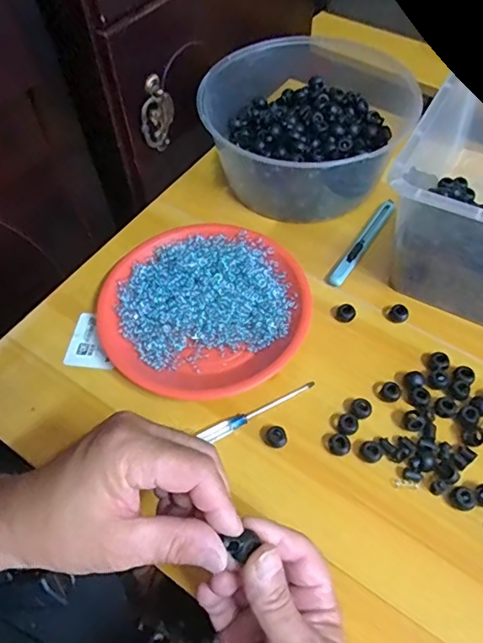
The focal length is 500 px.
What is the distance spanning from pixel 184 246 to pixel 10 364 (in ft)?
0.92

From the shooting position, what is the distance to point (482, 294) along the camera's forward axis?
1.450ft

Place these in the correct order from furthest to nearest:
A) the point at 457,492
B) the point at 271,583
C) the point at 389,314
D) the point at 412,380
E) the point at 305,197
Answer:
the point at 305,197
the point at 389,314
the point at 412,380
the point at 457,492
the point at 271,583

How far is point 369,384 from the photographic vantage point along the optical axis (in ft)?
1.47

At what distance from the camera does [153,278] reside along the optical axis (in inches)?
19.35

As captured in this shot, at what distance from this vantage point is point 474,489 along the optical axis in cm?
38.8

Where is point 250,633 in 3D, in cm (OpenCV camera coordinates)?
(0.6, 19.4, 31.3)

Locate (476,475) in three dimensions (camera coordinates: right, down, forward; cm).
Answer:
(18.4, 12.1, 39.4)

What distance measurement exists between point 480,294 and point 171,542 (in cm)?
33.5

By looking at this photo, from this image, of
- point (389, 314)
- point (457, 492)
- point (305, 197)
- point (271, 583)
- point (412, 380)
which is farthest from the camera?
point (305, 197)

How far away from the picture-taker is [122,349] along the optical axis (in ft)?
1.53

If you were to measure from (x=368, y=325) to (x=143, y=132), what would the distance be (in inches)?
12.67

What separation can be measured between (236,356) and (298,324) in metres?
0.06

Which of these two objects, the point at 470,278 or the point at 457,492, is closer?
the point at 457,492

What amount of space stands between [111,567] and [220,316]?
254 millimetres

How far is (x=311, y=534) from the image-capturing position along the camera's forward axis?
39.0 centimetres

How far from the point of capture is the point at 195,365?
460 millimetres

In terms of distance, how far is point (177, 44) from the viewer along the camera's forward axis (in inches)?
20.95

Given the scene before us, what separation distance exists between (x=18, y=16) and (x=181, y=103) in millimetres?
198

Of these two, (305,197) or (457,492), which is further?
(305,197)

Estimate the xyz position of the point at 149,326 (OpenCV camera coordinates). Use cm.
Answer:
(-8.6, 0.5, 47.3)

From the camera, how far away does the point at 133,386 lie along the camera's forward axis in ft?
1.48

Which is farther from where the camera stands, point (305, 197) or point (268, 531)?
point (305, 197)
